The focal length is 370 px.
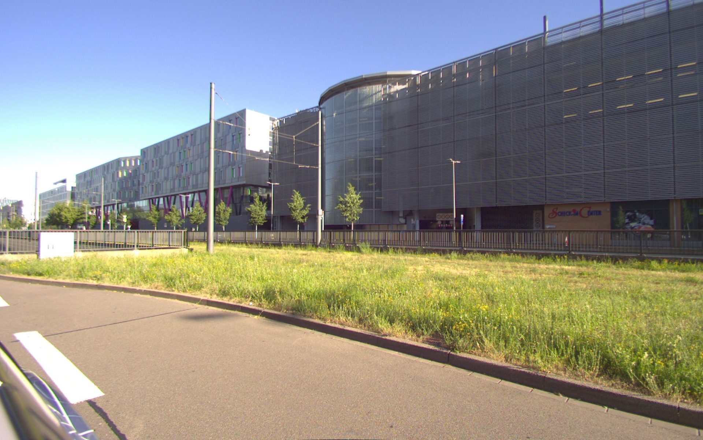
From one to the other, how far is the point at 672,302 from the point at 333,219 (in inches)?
2145

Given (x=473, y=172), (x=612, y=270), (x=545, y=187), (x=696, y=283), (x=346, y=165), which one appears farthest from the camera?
(x=346, y=165)

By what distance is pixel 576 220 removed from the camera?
38.9m

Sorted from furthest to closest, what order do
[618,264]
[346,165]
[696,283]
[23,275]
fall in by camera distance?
[346,165]
[618,264]
[23,275]
[696,283]

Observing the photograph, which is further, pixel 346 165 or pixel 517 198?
pixel 346 165

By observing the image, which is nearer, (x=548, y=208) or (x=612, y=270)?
(x=612, y=270)

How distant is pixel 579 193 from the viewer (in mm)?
38334

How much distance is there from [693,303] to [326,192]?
56929 millimetres

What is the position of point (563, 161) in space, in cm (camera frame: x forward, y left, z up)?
(3961, -2357, 602)

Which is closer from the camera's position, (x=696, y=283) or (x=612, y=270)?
(x=696, y=283)

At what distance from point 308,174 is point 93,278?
5649 centimetres

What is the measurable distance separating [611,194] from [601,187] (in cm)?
105

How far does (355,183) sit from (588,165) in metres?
30.7

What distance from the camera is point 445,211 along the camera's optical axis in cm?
5713

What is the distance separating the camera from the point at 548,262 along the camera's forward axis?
52.0 feet

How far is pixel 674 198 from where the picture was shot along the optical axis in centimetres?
3337

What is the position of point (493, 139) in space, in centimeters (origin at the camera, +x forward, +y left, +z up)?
(4556, -1836, 963)

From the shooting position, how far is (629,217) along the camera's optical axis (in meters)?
36.0

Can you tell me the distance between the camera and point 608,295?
24.8 ft

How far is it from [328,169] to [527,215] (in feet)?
103

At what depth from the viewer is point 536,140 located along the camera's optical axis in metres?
41.2

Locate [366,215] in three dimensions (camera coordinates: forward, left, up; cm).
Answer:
(5656, -319, 51)

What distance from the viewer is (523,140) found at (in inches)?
1660
